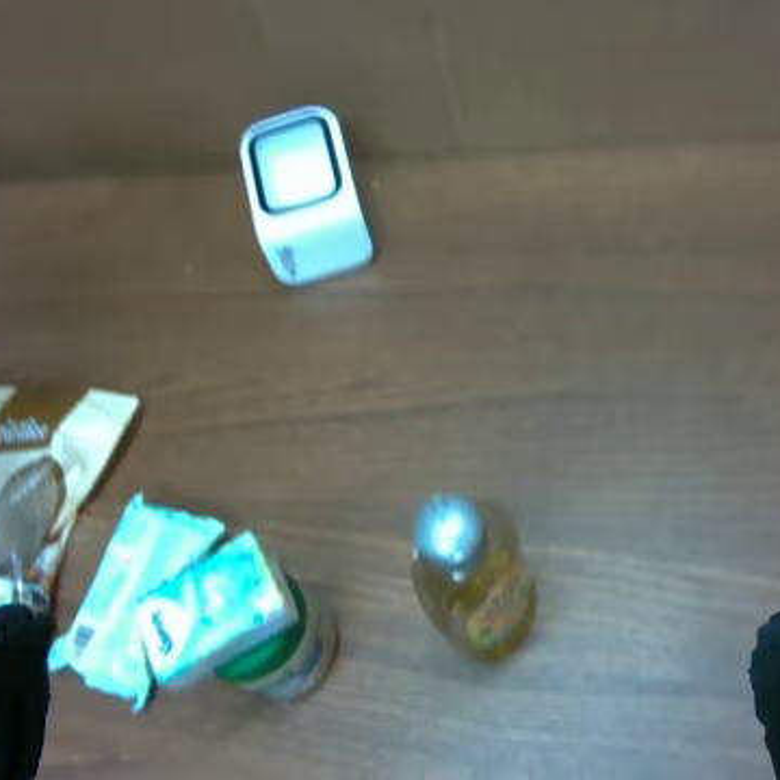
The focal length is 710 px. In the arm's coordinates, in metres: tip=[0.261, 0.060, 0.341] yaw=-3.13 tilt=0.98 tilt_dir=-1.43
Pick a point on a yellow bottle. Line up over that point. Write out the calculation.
Yellow bottle: at (475, 586)
Where the gripper would land: (544, 768)
Offset right in the picture ≈ -0.019 m
Offset up in the picture ≈ 0.069 m
Picture right, in the arm's axes = (cos(yaw), sin(yaw)) = (cos(-3.13), sin(-3.13)) = (-1.000, -0.012)
Picture up, in the arm's axes = (-sin(yaw), cos(yaw)) = (0.012, -1.000)
Move = offset right · picture right + offset up · picture up = -0.019 · (-1.000, -0.012) + 0.069 · (0.012, -1.000) = (0.020, -0.069) m
New position = tip + move = (0.261, 0.060) + (0.020, -0.069) = (0.281, -0.009) m
Distance to move = √(0.020² + (-0.069)²) = 0.072 m
Already lined up (within 0.02 m)? 0.072 ≥ 0.02, so no
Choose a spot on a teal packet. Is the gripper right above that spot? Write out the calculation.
Teal packet: at (167, 538)
Where the gripper would land: (544, 768)
Offset right in the picture ≈ -0.243 m
Offset up in the picture ≈ 0.140 m
Picture right, in the arm's axes = (cos(yaw), sin(yaw)) = (cos(-3.13), sin(-3.13)) = (-1.000, -0.012)
Picture up, in the arm's axes = (-sin(yaw), cos(yaw)) = (0.012, -1.000)
Move = offset right · picture right + offset up · picture up = -0.243 · (-1.000, -0.012) + 0.140 · (0.012, -1.000) = (0.245, -0.137) m
New position = tip + move = (0.261, 0.060) + (0.245, -0.137) = (0.506, -0.077) m
Distance to move = √(0.245² + (-0.137)²) = 0.281 m
Lined up (within 0.02 m)? 0.281 ≥ 0.02, so no
